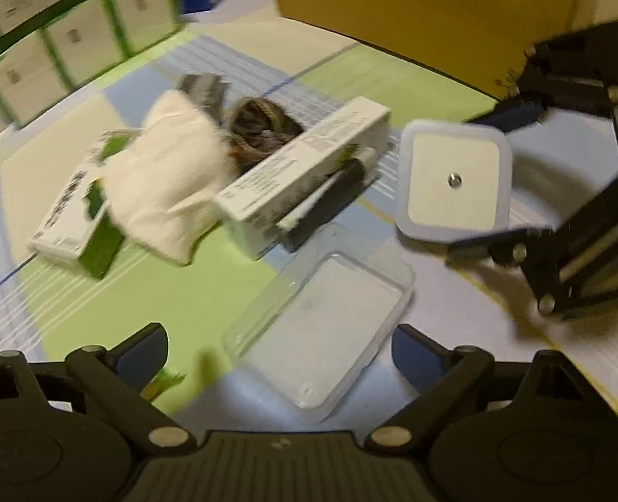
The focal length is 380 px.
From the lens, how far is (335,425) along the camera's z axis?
16.5cm

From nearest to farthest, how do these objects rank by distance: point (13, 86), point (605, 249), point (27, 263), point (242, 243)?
point (605, 249), point (242, 243), point (27, 263), point (13, 86)

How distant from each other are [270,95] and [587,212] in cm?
27.0

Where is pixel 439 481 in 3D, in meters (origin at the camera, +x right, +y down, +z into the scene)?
(0.021, 0.036, 0.049)

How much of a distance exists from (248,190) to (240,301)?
0.199 feet

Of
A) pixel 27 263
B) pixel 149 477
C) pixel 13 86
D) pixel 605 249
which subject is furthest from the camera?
pixel 13 86

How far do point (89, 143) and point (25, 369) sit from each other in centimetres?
30.1

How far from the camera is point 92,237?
0.687ft

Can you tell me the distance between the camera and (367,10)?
0.319m

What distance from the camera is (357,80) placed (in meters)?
0.318

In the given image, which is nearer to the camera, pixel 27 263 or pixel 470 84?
pixel 27 263

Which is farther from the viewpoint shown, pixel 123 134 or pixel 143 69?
pixel 143 69

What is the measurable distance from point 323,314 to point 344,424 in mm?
60

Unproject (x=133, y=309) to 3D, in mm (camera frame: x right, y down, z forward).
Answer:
(-104, 36, 209)

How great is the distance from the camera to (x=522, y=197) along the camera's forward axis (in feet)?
0.752

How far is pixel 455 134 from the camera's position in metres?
0.181

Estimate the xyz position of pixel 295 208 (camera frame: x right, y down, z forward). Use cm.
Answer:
(-0.8, -2.4, 21.5)

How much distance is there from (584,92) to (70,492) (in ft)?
0.713

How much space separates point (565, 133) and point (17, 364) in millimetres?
374

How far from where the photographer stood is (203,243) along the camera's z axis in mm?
232

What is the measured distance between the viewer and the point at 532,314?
0.604 ft

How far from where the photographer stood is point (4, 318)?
8.17 inches

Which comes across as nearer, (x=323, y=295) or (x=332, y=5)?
(x=323, y=295)
